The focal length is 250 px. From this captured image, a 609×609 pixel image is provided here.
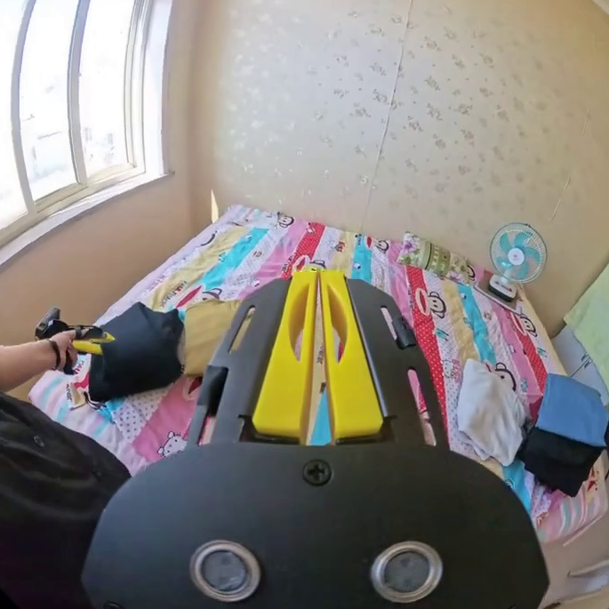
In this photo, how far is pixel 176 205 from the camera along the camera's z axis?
1.883 m

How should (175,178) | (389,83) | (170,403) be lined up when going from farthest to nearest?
1. (175,178)
2. (389,83)
3. (170,403)

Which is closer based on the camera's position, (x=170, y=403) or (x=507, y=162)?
(x=170, y=403)

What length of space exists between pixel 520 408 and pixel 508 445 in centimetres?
20.6

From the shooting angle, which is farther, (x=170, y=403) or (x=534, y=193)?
(x=534, y=193)

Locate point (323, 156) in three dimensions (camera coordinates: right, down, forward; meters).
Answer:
(0.124, -1.043, 1.568)

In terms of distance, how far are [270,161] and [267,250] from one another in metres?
0.759

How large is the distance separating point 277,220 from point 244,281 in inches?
30.89

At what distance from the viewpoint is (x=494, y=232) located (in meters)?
1.514

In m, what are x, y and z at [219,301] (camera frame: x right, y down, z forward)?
(-0.369, -0.008, 1.043)

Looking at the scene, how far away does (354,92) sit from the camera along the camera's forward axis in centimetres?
122.3

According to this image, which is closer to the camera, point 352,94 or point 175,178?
point 352,94

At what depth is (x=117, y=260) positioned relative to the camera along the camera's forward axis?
1518 mm

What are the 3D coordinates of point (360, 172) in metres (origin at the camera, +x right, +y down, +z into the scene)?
(0.390, -0.929, 1.565)

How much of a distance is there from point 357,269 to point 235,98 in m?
1.563

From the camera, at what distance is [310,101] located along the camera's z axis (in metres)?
1.331

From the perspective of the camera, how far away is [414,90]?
1106 mm

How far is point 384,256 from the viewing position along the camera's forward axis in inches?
65.27

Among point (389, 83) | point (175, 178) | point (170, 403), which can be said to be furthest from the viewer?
point (175, 178)

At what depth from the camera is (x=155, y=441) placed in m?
0.660

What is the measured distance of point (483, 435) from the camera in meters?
0.683

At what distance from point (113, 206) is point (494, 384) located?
7.763 feet

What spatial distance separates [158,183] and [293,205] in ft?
3.627
